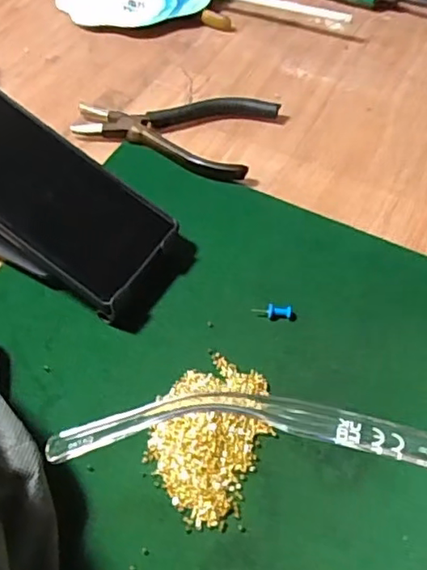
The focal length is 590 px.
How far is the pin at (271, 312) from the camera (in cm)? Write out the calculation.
Edge pixels: (252, 312), (294, 312)
Actual size: about 2.4 cm
Size in the image = 294 - 252 = 42 px
Distance = focal length * actual size / size in the image = 590 * 2.4 / 42 = 33.7 cm
